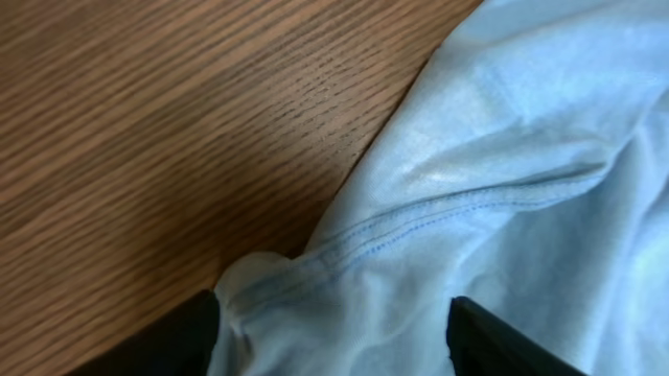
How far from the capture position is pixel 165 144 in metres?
0.13

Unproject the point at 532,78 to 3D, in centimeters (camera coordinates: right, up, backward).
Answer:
(8.0, 4.4, -13.6)

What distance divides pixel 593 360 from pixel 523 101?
0.12 metres

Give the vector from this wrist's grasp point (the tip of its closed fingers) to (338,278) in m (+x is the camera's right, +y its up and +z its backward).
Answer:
(0.002, -0.002, -0.038)

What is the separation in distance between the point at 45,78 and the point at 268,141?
8.3 centimetres

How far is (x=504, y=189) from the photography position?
142 mm

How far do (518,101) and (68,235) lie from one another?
0.18 m

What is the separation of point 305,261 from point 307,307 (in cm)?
2.0

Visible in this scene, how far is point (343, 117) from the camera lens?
134mm

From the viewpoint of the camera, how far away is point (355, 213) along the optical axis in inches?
5.20

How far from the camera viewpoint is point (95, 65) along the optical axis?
0.404 ft

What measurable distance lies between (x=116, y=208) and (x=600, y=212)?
198 millimetres

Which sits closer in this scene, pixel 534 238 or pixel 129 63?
pixel 129 63

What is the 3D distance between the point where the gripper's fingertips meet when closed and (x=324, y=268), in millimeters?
37

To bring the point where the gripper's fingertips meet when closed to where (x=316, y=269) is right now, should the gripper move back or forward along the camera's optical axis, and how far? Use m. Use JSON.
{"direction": "forward", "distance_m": 0.036}

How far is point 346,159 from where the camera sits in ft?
0.44

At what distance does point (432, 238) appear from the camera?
13.9cm

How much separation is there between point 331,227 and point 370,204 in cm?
1.8

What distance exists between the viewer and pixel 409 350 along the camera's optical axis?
140mm

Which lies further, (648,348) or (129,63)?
(648,348)

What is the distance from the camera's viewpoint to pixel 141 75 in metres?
0.12

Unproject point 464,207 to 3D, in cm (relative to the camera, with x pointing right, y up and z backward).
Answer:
(5.3, -0.8, -14.0)

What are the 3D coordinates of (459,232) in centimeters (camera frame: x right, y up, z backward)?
(5.2, -1.8, -14.1)

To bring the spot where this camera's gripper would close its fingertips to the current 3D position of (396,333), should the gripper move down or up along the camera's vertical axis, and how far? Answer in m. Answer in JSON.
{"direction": "down", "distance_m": 0.026}
